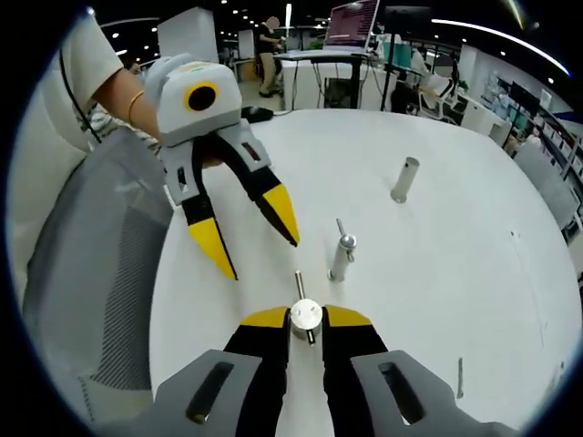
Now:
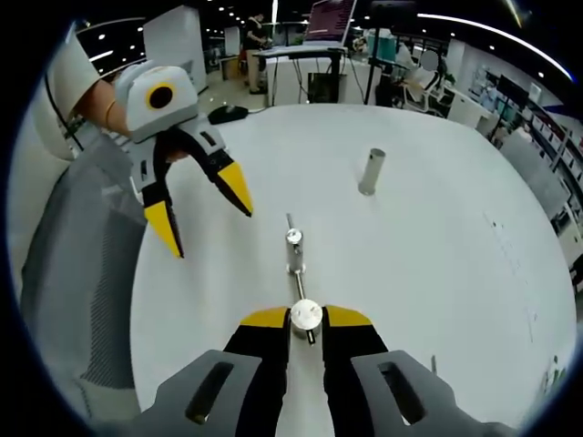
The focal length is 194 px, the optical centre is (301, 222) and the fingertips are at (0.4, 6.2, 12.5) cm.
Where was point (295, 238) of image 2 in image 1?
[350, 245]
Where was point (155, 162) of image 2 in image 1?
[194, 171]
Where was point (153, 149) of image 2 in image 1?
[191, 156]
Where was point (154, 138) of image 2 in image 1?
[190, 143]
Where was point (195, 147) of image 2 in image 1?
[236, 160]
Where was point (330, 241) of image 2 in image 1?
[368, 247]
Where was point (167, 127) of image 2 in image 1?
[205, 133]
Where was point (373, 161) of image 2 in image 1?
[407, 170]
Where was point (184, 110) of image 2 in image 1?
[226, 115]
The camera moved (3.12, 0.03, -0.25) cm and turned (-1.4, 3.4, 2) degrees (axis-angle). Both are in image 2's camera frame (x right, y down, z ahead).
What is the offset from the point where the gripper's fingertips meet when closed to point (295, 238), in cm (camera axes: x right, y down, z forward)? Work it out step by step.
Same point in image 1: (350, 245)
Lens distortion: small
Corrected for the turn = (350, 245) rotated by (1.4, -3.4, -2) degrees = (338, 238)
Parallax in x = 338 - 295 = 43 px
Pixels from centre = 338 - 301 = 37 px
Depth = (focal length * move right - pixels from centre * move ahead) / parallax = (194 * 3.12 - 37 * (-0.25)) / 43 = (605.28 - (-9.25)) / 43 = 614.53 / 43 = 14.3 cm
Right of the camera = (x - centre x) * depth / focal length = (295 - 301) * 14.3 / 194 = -0.4 cm
Down from the camera = (y - centre y) * depth / focal length = (238 - 222) * 14.3 / 194 = 1.2 cm
Offset = (right, down, depth) - fingertips = (-0.4, 1.2, 14.3) - (0.4, 6.2, 12.5) = (-0.8, -5.0, 1.8) cm
Between the fingers? no
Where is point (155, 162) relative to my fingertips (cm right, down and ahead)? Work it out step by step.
Same point in image 1: (194, 171)
Lens distortion: too large to triangulate
Depth ~ 13.4 cm
Right of the camera ~ -13.4 cm
Down from the camera ~ -5.5 cm
Offset = (right, down, depth) - fingertips = (-13.4, -5.5, 13.4) - (0.4, 6.2, 12.5) = (-13.8, -11.7, 0.9) cm
Between the fingers? no
